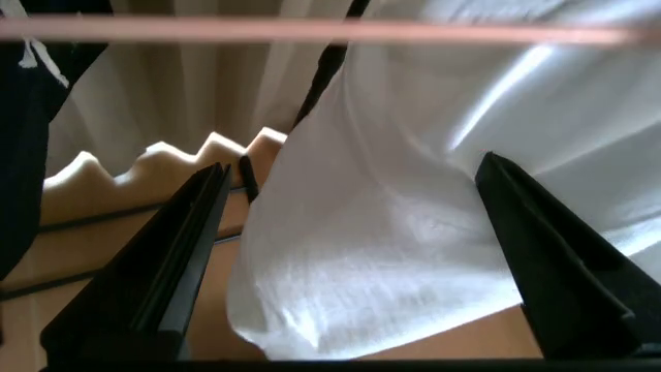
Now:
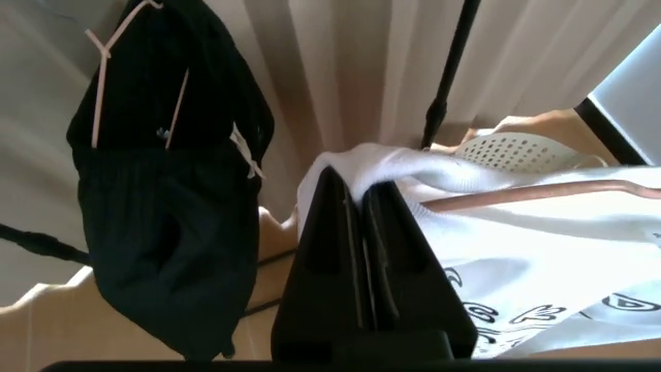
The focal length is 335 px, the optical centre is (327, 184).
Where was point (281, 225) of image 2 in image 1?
[114, 179]
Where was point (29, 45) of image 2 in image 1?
out of view
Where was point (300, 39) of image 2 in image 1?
out of view
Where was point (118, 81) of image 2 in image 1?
out of view
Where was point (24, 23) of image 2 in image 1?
out of view
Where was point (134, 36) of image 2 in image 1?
out of view
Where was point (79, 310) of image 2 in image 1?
out of view
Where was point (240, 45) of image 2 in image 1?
out of view
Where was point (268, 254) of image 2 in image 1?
[86, 213]
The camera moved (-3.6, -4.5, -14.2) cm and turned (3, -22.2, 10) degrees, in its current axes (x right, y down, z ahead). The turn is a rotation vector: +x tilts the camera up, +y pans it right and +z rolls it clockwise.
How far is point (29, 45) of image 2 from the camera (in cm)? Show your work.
Match in image 1: out of view, so can't triangulate
Estimated depth ≈ 51.2 cm
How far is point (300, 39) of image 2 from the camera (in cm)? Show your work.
Match in image 1: out of view, so can't triangulate
Estimated depth ≈ 67.2 cm
